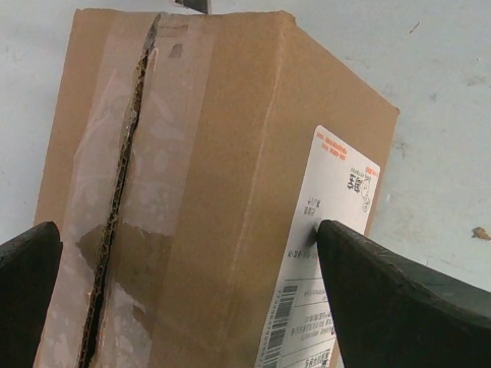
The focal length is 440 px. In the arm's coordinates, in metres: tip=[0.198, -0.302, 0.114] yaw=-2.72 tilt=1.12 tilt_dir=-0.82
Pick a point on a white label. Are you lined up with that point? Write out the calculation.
White label: pixel (340, 181)
Spot straight below the gripper: (188, 229)
Error right in the picture ≈ 0.045 m
Error up in the picture ≈ 0.016 m
Picture right, in the arm's axes = (cos(yaw), sin(yaw)) = (cos(-2.72), sin(-2.72)) = (-0.912, -0.409)
Picture up, in the arm's axes = (-sin(yaw), cos(yaw)) = (0.409, -0.912)
Move = error right × picture right + error up × picture up = 0.045 × (-0.912, -0.409) + 0.016 × (0.409, -0.912) = (-0.034, -0.033) m
New position = tip + move = (0.198, -0.302) + (-0.034, -0.033) = (0.164, -0.335) m
Length of the move = √((-0.034)² + (-0.033)²) = 0.047 m
Lined up (within 0.02 m)? 0.047 ≥ 0.02, so no
